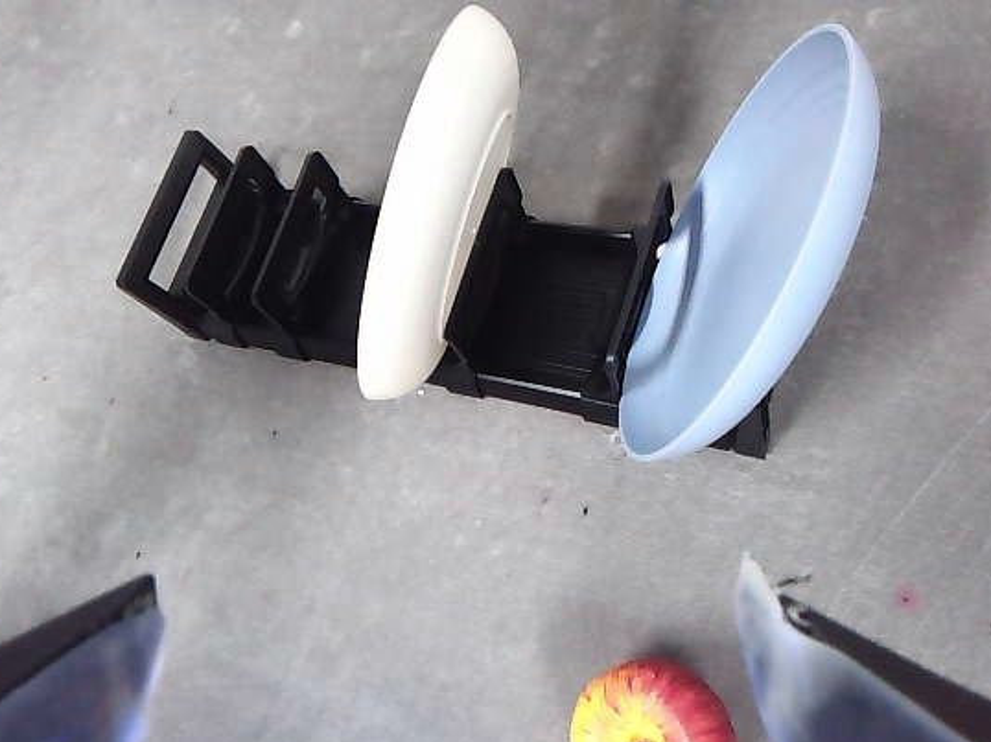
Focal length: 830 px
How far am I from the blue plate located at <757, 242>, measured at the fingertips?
About 0.321 m.
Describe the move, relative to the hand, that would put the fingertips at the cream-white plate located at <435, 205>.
0.009 m left / 0.039 m up / 0.239 m forward.
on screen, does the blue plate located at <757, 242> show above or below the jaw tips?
Above.
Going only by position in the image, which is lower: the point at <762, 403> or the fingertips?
The fingertips.
